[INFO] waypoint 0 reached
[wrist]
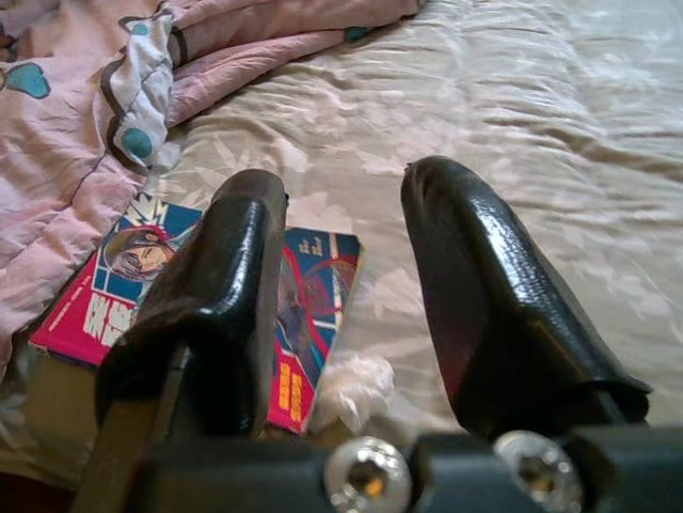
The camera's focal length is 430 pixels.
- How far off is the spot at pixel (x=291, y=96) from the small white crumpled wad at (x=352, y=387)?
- Around 35.9 centimetres.
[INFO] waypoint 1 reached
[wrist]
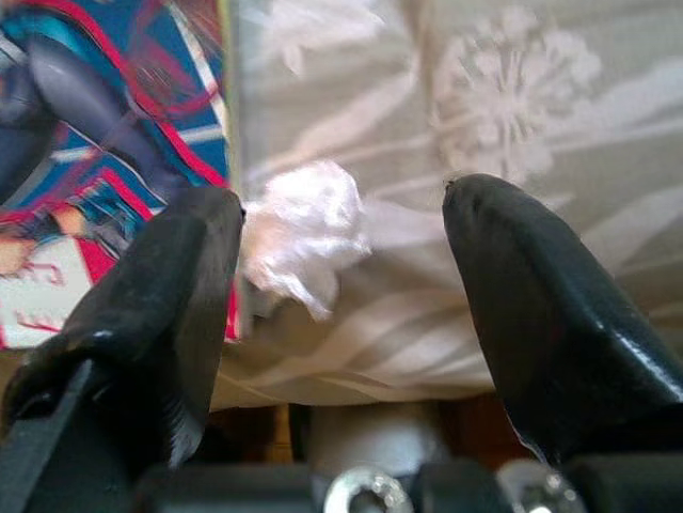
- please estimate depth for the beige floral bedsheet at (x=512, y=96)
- Around 14.4 centimetres.
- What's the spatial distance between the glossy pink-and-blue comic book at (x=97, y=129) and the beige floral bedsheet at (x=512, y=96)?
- Around 14.3 centimetres.
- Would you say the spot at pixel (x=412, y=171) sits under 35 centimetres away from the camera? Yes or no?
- Yes.
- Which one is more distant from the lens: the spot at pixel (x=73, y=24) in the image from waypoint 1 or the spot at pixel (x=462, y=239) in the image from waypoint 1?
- The spot at pixel (x=73, y=24) in the image from waypoint 1.
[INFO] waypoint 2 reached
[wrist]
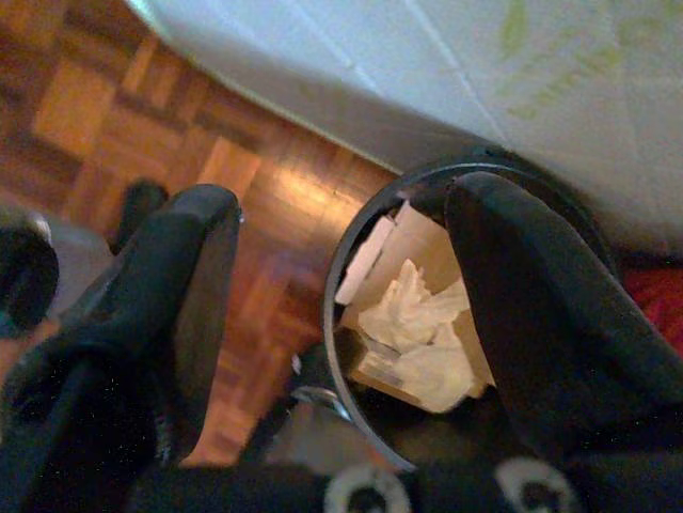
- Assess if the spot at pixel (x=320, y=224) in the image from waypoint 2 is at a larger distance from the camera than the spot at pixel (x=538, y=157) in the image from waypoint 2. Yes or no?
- Yes.
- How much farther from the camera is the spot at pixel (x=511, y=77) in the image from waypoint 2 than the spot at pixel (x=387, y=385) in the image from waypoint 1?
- 7.5 centimetres.
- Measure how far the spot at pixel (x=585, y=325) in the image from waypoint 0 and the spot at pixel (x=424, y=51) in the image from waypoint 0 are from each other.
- Around 56.3 centimetres.
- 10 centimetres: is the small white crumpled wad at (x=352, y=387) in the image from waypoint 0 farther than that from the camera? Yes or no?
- Yes.
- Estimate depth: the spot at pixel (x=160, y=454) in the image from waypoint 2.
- Around 6.4 centimetres.
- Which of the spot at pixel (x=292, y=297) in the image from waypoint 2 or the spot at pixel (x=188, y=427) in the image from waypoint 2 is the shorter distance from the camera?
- The spot at pixel (x=188, y=427) in the image from waypoint 2.
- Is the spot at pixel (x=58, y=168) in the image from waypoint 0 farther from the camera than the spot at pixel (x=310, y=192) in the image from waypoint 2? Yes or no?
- No.
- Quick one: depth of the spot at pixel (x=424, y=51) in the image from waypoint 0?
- Around 55.8 centimetres.
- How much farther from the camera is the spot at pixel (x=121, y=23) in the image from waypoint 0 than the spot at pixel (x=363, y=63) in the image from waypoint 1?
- 42.8 centimetres.
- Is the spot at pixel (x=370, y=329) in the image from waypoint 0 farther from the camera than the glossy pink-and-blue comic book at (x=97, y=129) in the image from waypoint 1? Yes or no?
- Yes.
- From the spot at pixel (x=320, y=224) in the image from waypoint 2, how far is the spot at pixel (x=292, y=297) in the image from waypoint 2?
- Around 12.3 centimetres.
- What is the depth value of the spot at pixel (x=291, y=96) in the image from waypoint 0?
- Around 50.0 centimetres.
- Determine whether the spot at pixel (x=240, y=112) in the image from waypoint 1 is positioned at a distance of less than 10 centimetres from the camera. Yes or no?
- No.
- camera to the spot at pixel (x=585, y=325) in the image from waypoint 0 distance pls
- Around 7.2 centimetres.
